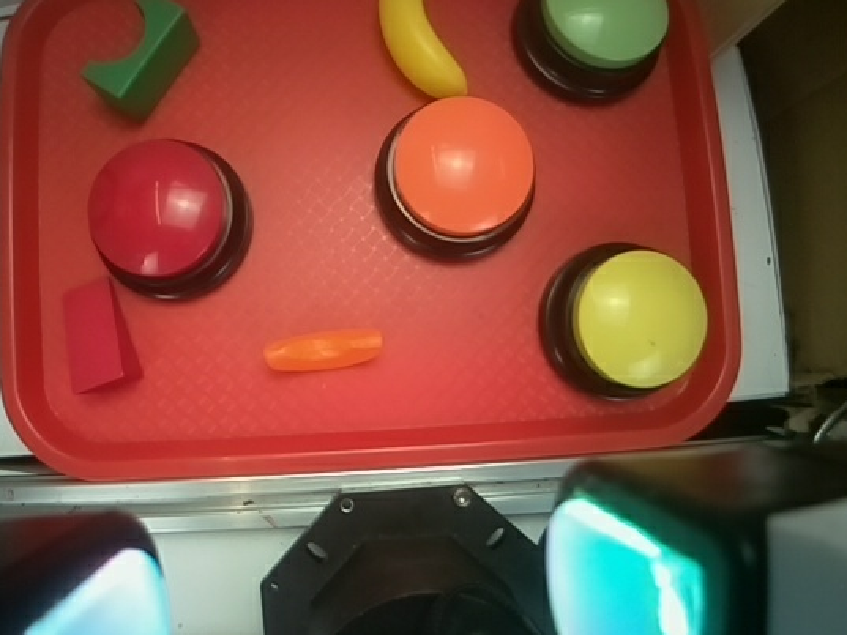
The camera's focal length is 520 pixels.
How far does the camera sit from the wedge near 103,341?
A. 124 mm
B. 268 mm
B.

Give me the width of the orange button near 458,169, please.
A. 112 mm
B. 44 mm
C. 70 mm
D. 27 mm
C.

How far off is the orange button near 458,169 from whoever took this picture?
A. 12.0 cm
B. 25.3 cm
B.

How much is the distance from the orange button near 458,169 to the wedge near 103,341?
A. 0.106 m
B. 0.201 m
B.

